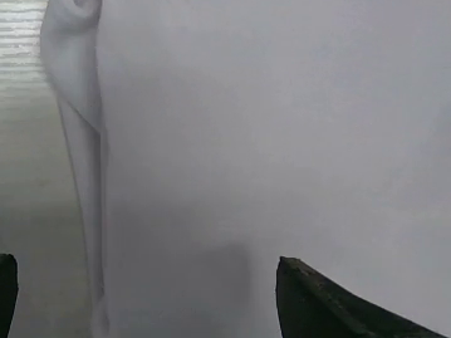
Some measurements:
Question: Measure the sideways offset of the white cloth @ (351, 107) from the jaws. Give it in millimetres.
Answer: Something like 87 millimetres to the right.

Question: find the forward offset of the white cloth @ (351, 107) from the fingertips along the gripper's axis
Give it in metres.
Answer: Estimated 0.088 metres.

